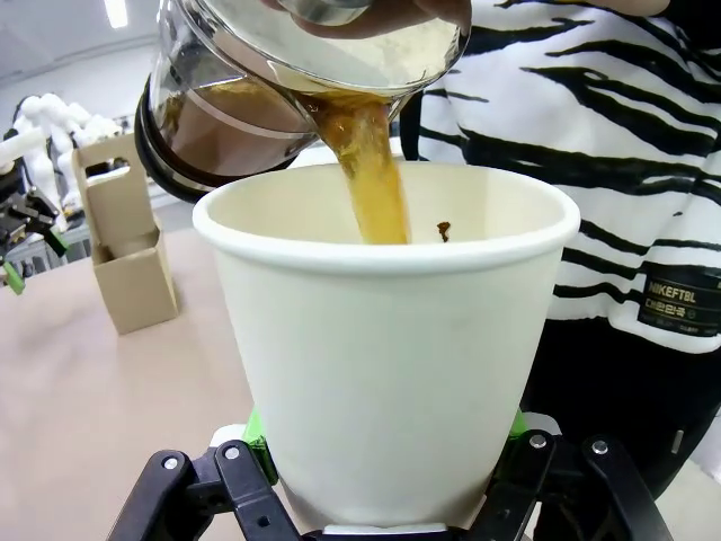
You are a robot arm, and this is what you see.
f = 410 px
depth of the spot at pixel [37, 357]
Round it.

Approximately 39 centimetres.

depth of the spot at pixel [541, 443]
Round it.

Approximately 9 centimetres.

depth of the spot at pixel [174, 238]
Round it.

Approximately 78 centimetres.

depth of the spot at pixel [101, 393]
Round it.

Approximately 33 centimetres.

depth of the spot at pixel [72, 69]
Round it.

Approximately 426 centimetres.

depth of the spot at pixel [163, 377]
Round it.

Approximately 35 centimetres.

